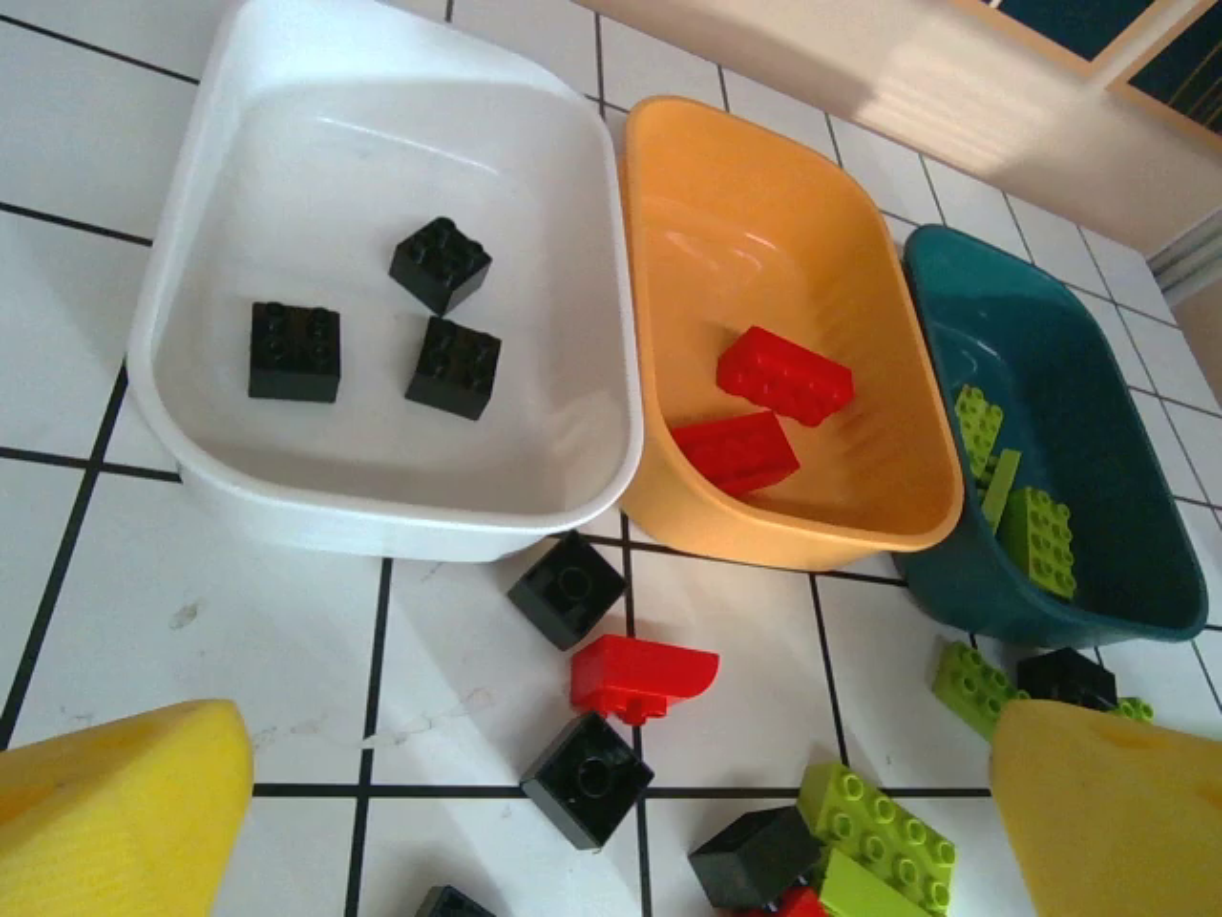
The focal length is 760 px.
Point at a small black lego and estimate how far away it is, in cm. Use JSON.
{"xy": [440, 266], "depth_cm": 32.3}
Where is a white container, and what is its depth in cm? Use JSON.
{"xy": [354, 123], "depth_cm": 36.1}
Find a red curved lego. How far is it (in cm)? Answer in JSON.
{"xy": [625, 677], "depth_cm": 26.4}
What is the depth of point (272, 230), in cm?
32.2
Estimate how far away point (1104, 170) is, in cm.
67.1
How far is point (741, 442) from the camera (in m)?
0.350
